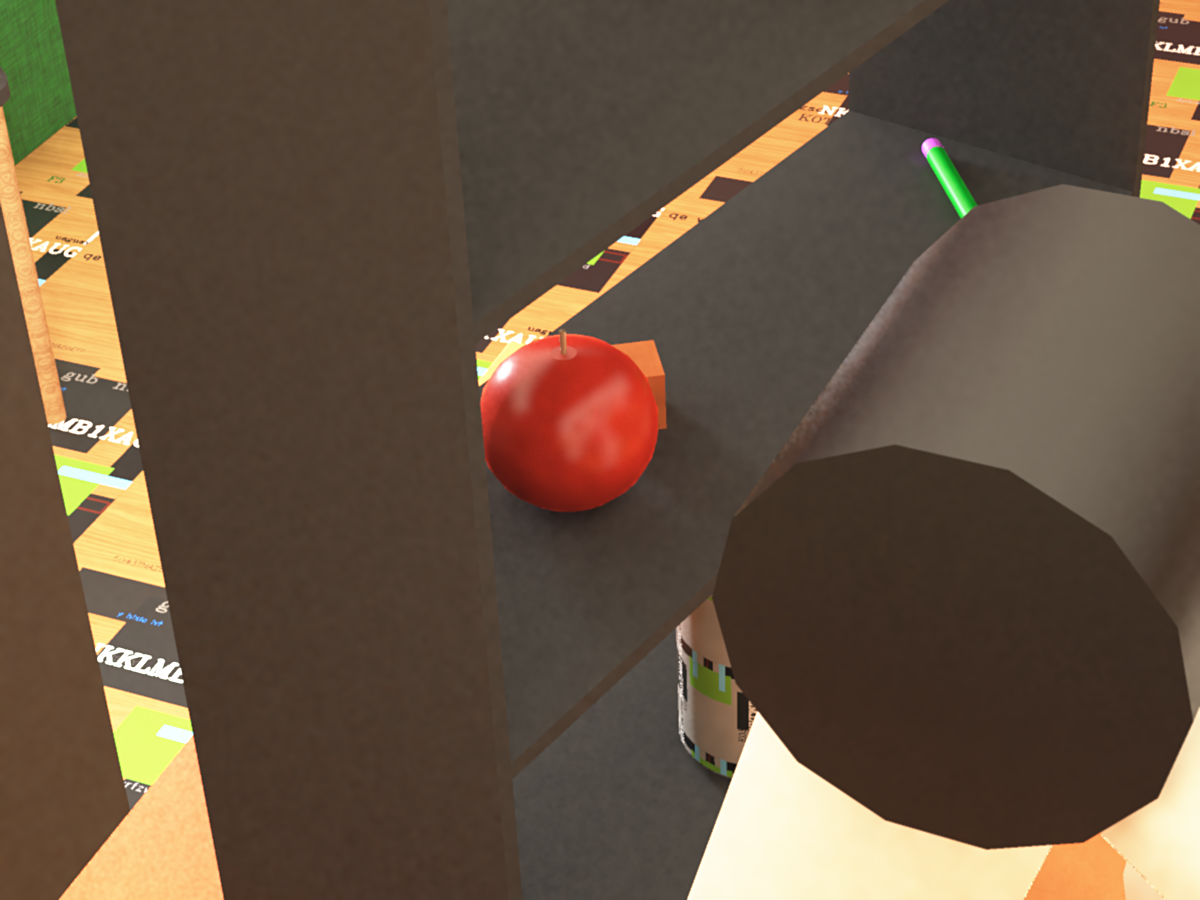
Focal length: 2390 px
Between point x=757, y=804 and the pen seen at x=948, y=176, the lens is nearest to point x=757, y=804.
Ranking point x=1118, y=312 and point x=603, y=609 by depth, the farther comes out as point x=603, y=609.
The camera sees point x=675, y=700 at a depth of 112.1 cm.
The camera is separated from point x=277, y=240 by 74.8 cm.
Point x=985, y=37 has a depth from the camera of 113.9 cm.
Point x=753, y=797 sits 53.8 cm from the camera.
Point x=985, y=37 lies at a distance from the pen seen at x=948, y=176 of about 7.0 cm.
